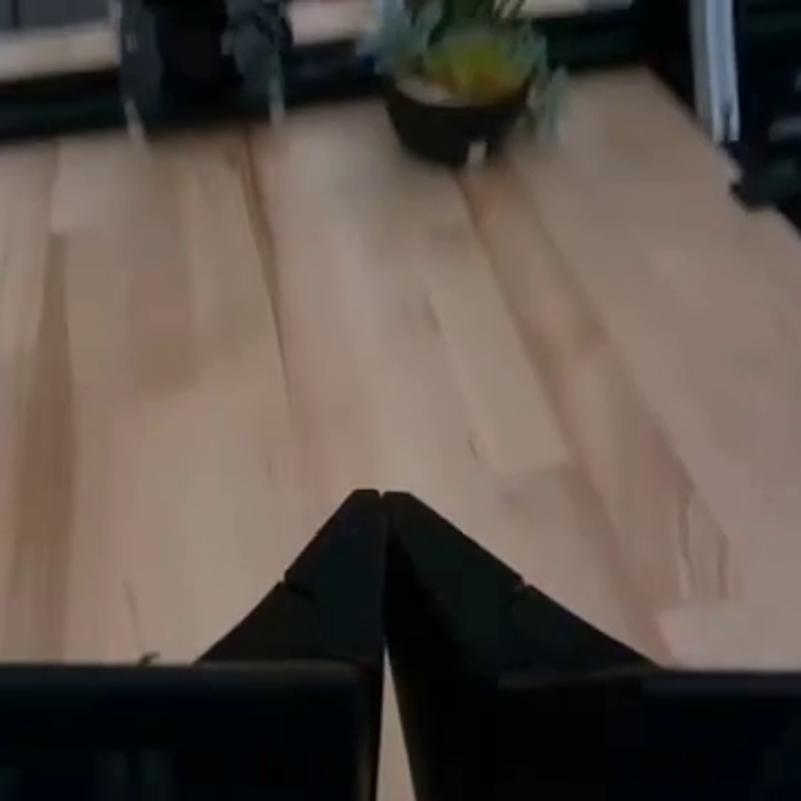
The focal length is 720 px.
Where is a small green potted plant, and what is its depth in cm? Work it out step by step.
Pixel: (461, 54)
Opposite edges: (385, 94), (546, 51)
Span in the image = √((546 - 385)² + (94 - 51)²) = 167 px
True span ≈ 11.0 cm
Distance = focal length · true span / span in the image = 720 · 11.0 / 167 = 47.4 cm
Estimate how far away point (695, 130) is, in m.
0.524
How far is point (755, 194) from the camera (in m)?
0.467
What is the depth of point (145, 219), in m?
0.484
